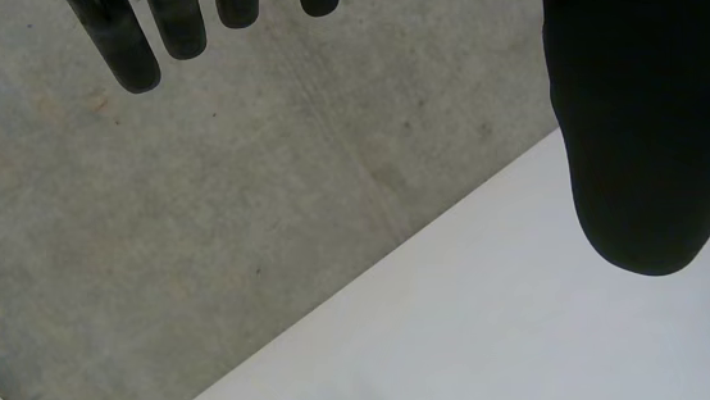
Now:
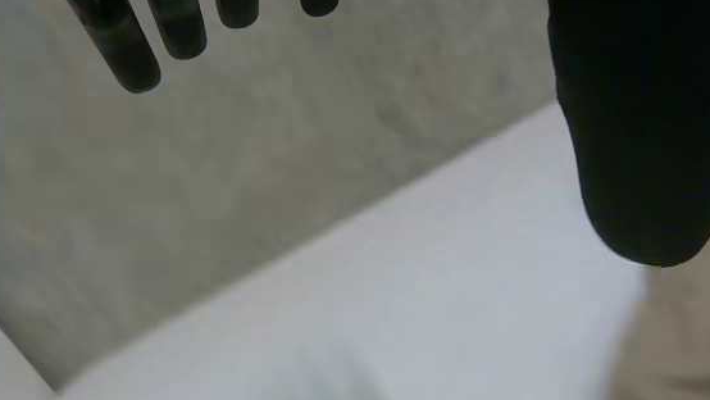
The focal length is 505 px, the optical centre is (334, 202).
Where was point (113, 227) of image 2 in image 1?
[131, 312]
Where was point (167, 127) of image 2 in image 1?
[175, 211]
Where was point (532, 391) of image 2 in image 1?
out of view
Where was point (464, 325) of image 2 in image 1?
[481, 378]
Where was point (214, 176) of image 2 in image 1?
[224, 251]
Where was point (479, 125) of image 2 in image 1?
[469, 171]
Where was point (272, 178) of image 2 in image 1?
[279, 247]
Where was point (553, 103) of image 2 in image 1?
[538, 141]
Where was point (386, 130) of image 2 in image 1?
[382, 187]
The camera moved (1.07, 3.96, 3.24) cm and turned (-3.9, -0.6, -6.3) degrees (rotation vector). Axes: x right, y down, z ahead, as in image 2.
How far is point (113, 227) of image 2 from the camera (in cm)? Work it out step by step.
In image 1: (131, 312)
Lens distortion: small
With the camera's turn undone = (131, 312) rotated by (3.9, 0.6, 6.3) degrees = (130, 254)
Disparity in y = 254 - 227 = 27 px
Pixels from centre = 254 - 202 = 52 px
Depth = (focal length * move down - pixels from centre * move ahead) / disparity = (505 * 3.96 - 52 * 3.24) / 27 = (1999.8 - 168.48) / 27 = 1831.32 / 27 = 67.8 cm
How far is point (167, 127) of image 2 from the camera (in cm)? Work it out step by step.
In image 1: (175, 211)
Lens distortion: small
With the camera's turn undone = (175, 211) rotated by (3.9, 0.6, 6.3) degrees = (182, 159)
Disparity in y = 159 - 127 = 32 px
Pixels from centre = 159 - 202 = -43 px
Depth = (focal length * move down - pixels from centre * move ahead) / disparity = (505 * 3.96 - (-43) * 3.24) / 32 = (1999.8 - (-139.32)) / 32 = 2139.12 / 32 = 66.8 cm
